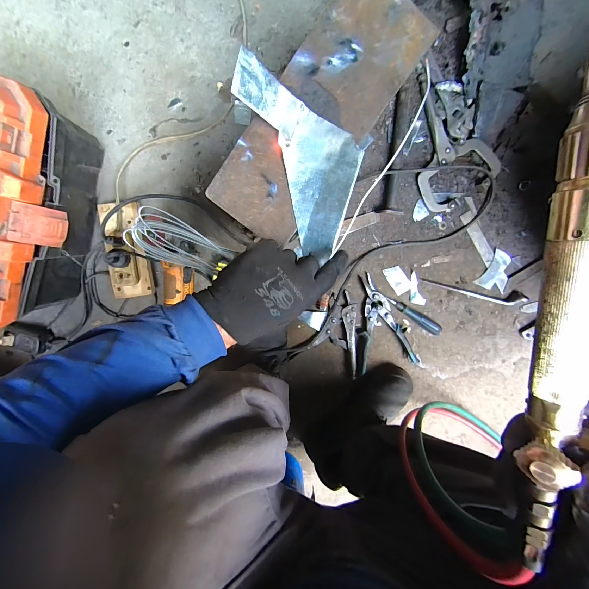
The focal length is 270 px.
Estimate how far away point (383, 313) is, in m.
0.615
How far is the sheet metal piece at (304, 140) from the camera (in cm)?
33.0
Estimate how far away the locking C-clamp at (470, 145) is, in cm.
55.9
